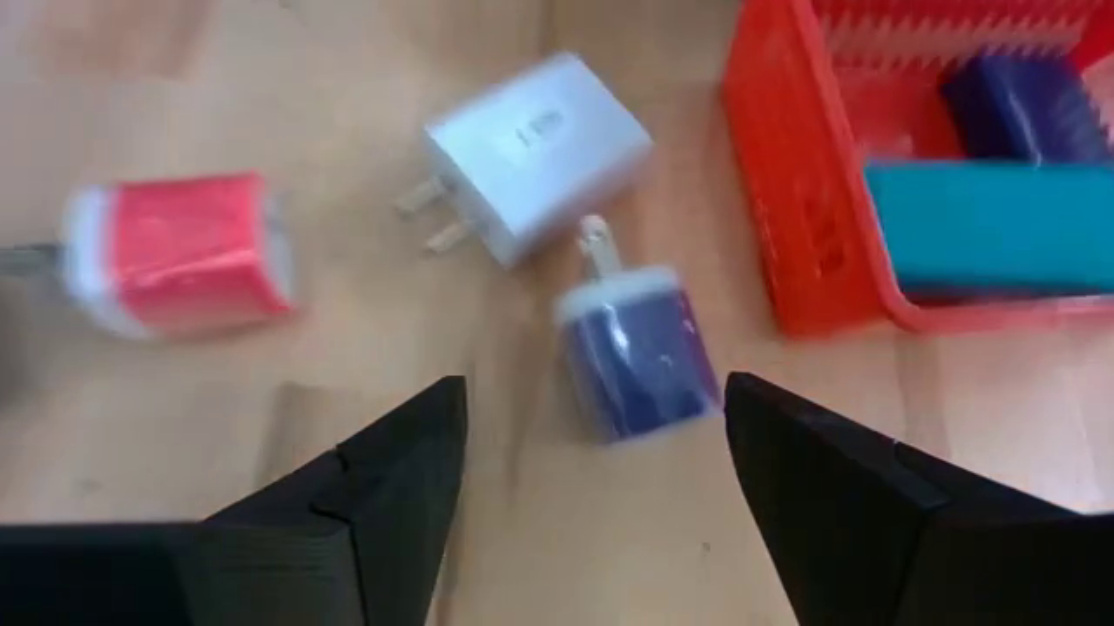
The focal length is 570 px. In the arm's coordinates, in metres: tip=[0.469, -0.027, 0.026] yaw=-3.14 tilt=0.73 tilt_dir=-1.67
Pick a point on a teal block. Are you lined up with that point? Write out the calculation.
Teal block: pixel (1008, 221)
Going straight down, the gripper lands at: (597, 416)
Error right in the image ~ 0.107 m
Error up in the image ~ 0.052 m
Image right, in the arm's axes = (cos(yaw), sin(yaw)) = (cos(-3.14), sin(-3.14)) = (-1.000, -0.002)
Image up, in the arm's axes = (-sin(yaw), cos(yaw)) = (0.002, -1.000)
Move = error right * image right + error up * image up = 0.107 * (-1.000, -0.002) + 0.052 * (0.002, -1.000) = (-0.107, -0.052) m
New position = tip + move = (0.469, -0.027) + (-0.107, -0.052) = (0.362, -0.079) m
Length of the move = sqrt((-0.107)**2 + (-0.052)**2) = 0.119 m
Lined up (within 0.02 m)? 0.119 >= 0.02, so no
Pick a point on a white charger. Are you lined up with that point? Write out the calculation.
White charger: pixel (530, 155)
Going straight down, the gripper lands at: (597, 416)
Error right in the image ~ -0.016 m
Error up in the image ~ 0.062 m
Image right, in the arm's axes = (cos(yaw), sin(yaw)) = (cos(-3.14), sin(-3.14)) = (-1.000, -0.002)
Image up, in the arm's axes = (-sin(yaw), cos(yaw)) = (0.002, -1.000)
Move = error right * image right + error up * image up = -0.016 * (-1.000, -0.002) + 0.062 * (0.002, -1.000) = (0.016, -0.062) m
New position = tip + move = (0.469, -0.027) + (0.016, -0.062) = (0.485, -0.089) m
Length of the move = sqrt(0.016**2 + (-0.062)**2) = 0.064 m
Lined up (within 0.02 m)? 0.064 >= 0.02, so no
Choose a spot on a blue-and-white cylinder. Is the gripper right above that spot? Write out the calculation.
Blue-and-white cylinder: pixel (636, 355)
Going straight down, the gripper lands at: (597, 416)
Error right in the image ~ 0.007 m
Error up in the image ~ 0.012 m
Image right, in the arm's axes = (cos(yaw), sin(yaw)) = (cos(-3.14), sin(-3.14)) = (-1.000, -0.002)
Image up, in the arm's axes = (-sin(yaw), cos(yaw)) = (0.002, -1.000)
Move = error right * image right + error up * image up = 0.007 * (-1.000, -0.002) + 0.012 * (0.002, -1.000) = (-0.007, -0.012) m
New position = tip + move = (0.469, -0.027) + (-0.007, -0.012) = (0.462, -0.039) m
Length of the move = sqrt((-0.007)**2 + (-0.012)**2) = 0.014 m
Lined up (within 0.02 m)? 0.014 < 0.02, so yes
